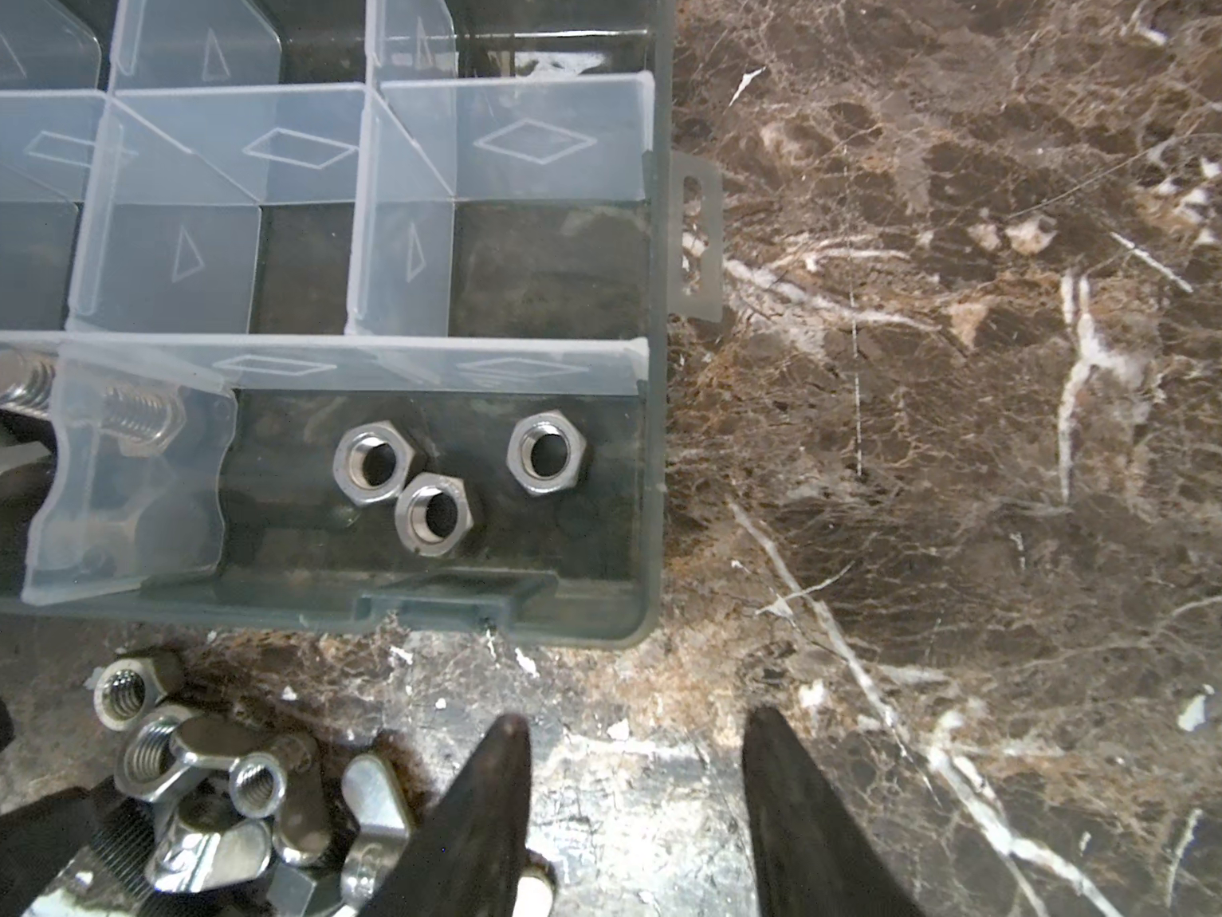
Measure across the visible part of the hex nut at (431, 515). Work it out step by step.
True size ≈ 2.5 cm
Endpoints: (403, 544), (464, 484)
Apparent size = √((464 - 403)² + (544 - 484)²) = 86 px
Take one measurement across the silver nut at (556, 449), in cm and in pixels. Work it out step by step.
True size ≈ 2.6 cm
Endpoints: (507, 466), (585, 440)
Apparent size = √((585 - 507)² + (466 - 440)²) = 82 px
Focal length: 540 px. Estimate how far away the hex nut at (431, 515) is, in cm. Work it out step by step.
Distance from the camera = focal length × true size / apparent size = 540 × 2.5 / 86 = 15.7 cm
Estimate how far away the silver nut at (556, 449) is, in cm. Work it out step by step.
Distance from the camera = focal length × true size / apparent size = 540 × 2.6 / 82 = 17.1 cm
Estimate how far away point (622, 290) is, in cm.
18.7
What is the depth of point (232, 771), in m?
0.16
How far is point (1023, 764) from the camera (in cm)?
16.3
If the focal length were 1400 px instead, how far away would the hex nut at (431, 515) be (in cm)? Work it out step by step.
Distance from the camera = focal length × true size / apparent size = 1400 × 2.5 / 86 = 40.7 cm
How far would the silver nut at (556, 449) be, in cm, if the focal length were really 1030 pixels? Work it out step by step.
Distance from the camera = focal length × true size / apparent size = 1030 × 2.6 / 82 = 32.7 cm
